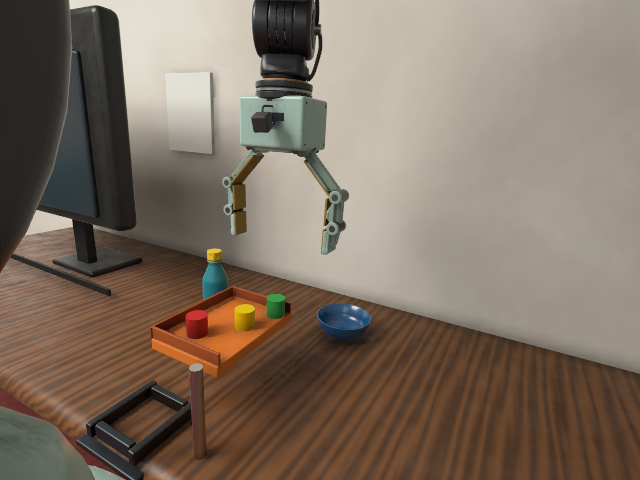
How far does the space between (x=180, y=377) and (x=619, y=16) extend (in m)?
1.074

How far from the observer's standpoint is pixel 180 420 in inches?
22.46

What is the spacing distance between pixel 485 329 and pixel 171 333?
0.751 metres

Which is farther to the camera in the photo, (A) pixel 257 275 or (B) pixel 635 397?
(A) pixel 257 275

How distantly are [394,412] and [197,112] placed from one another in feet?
3.439

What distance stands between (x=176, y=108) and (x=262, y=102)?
813 mm

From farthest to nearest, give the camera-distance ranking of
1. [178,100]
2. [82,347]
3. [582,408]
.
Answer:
[178,100], [82,347], [582,408]

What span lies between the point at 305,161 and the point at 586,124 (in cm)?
60.1

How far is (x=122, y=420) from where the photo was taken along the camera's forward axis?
0.580m

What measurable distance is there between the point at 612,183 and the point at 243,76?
0.974m

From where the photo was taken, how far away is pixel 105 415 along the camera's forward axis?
562 millimetres

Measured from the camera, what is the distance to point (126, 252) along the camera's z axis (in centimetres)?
134.0

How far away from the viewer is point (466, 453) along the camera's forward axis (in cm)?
55.6

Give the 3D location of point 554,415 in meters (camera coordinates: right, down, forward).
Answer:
(0.423, 0.316, 0.646)

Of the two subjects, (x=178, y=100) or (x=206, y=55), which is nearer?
(x=206, y=55)

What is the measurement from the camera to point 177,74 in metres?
1.177

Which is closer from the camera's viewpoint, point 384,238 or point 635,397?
point 635,397

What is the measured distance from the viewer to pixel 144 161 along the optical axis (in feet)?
4.484

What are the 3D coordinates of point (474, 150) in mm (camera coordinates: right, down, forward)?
(360, -209, 835)

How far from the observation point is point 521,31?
29.34 inches

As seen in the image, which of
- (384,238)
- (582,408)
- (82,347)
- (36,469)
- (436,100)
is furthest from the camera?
(384,238)

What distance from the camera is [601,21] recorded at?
2.247 ft

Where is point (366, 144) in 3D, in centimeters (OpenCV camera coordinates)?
(12.3, -25.4, 95.1)
